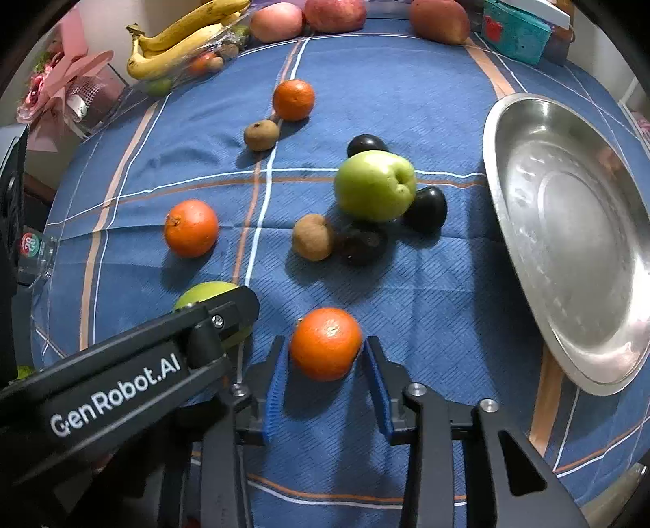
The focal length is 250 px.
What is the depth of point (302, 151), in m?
0.161
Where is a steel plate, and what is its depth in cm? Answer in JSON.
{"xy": [524, 171], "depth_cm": 12.8}
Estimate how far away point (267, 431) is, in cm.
6.7
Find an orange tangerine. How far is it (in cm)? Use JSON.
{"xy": [325, 343], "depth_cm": 10.5}
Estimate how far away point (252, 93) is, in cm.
18.8
